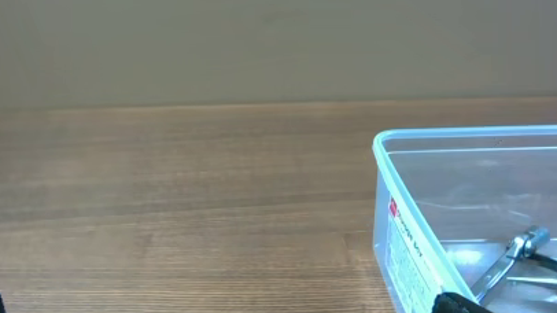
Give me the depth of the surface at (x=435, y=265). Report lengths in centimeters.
It's 21.9 cm away.
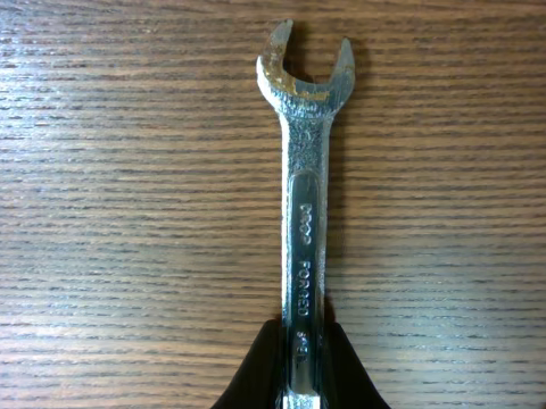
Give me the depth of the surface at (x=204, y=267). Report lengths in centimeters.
It's 9.3 cm away.
